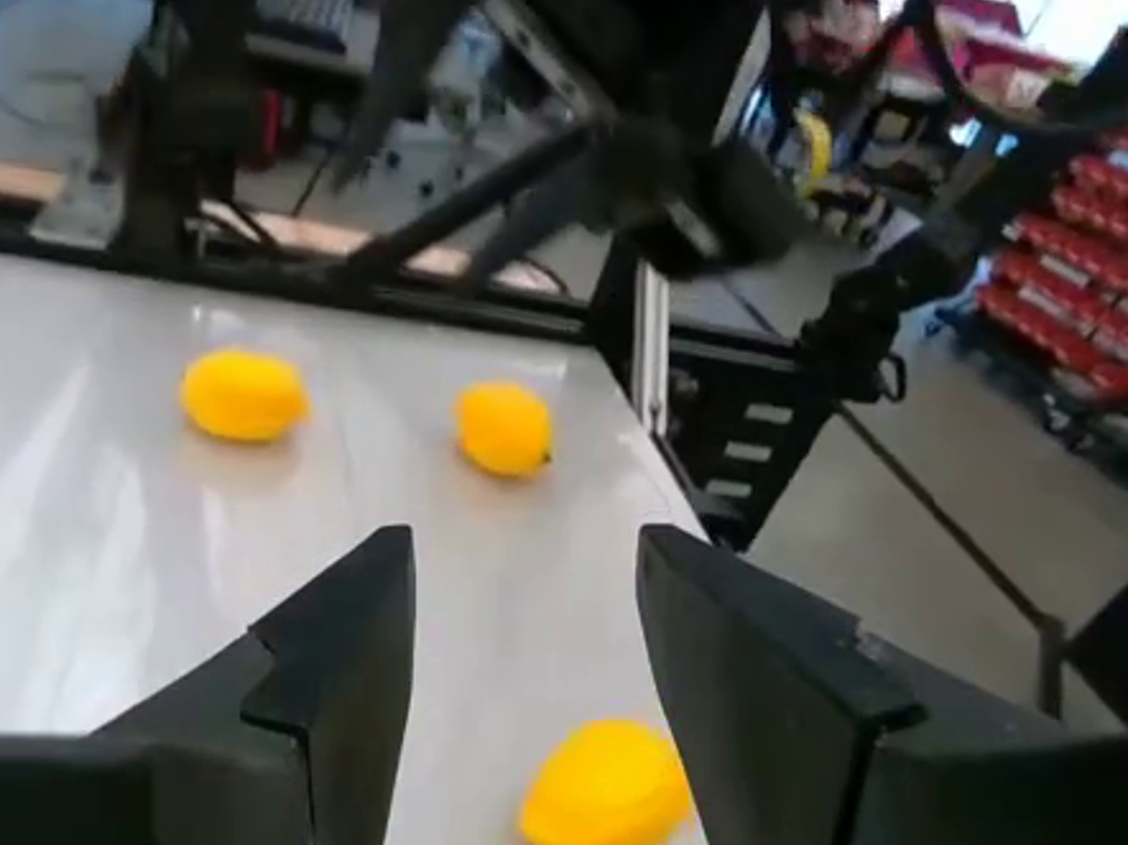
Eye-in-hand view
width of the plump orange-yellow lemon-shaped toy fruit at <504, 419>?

56 mm

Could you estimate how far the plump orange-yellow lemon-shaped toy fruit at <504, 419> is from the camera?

490 mm

